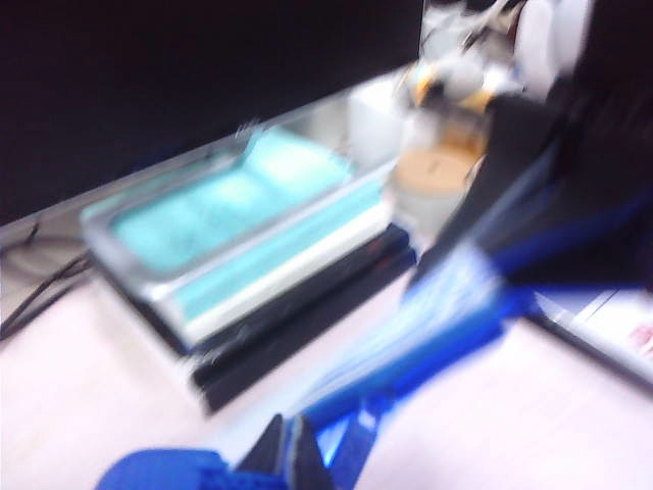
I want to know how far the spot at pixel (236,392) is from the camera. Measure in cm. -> Approximately 40.1 centimetres.
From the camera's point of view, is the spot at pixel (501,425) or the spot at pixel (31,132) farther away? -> I'd go with the spot at pixel (501,425).
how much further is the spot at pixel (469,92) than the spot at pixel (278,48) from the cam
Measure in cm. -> Looks like 20.8 centimetres.
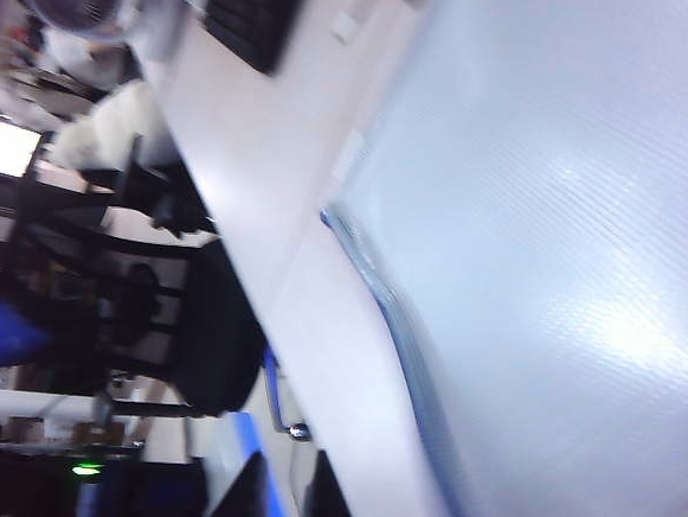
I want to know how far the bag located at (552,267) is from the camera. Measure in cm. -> Approximately 24.3 centimetres.
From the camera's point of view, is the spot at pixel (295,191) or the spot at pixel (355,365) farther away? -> I'd go with the spot at pixel (295,191).
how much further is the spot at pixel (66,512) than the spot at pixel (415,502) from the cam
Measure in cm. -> Looks like 14.4 centimetres.
